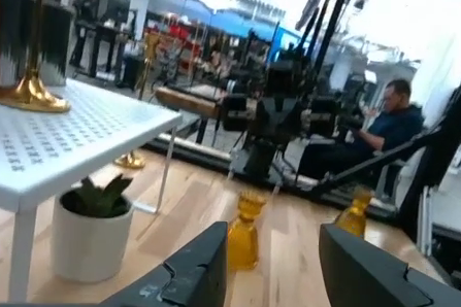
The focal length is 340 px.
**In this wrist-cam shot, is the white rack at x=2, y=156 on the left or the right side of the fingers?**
left

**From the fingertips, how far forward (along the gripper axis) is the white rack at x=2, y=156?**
~104 millimetres

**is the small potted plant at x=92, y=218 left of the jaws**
yes

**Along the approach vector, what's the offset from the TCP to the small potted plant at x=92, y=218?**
~194 millimetres

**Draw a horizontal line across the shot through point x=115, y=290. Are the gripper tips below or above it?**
above

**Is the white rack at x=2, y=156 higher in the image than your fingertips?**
yes

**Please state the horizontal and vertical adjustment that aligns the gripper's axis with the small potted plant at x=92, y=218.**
left: 161 millimetres, down: 84 millimetres

